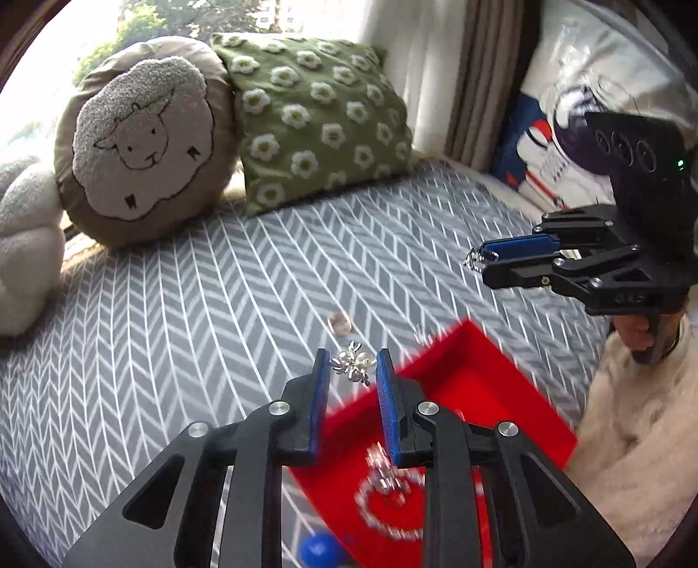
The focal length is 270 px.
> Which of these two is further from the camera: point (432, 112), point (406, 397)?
point (432, 112)
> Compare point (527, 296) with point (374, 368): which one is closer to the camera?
point (374, 368)
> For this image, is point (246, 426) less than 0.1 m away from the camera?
yes
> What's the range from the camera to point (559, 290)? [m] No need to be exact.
0.12 m
